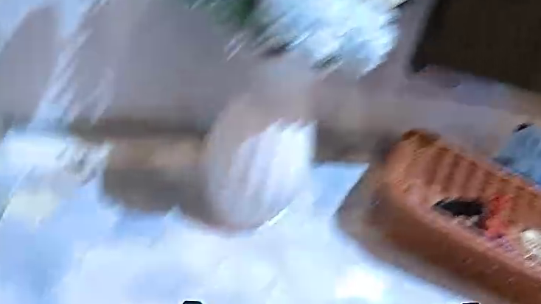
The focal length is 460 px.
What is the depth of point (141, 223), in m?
0.361
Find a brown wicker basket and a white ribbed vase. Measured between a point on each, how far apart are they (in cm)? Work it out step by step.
Brown wicker basket: pixel (424, 170), depth ≈ 56.7 cm
White ribbed vase: pixel (261, 143), depth ≈ 35.0 cm
Difference in the image plane ≈ 17.1 cm
Depth difference = 56.7 - 35.0 = 21.7 cm
Distance = √(difference in the image plane² + depth difference²) = √(17.1² + 21.7²) = 27.6 cm
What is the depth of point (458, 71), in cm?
45.4
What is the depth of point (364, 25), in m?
0.307
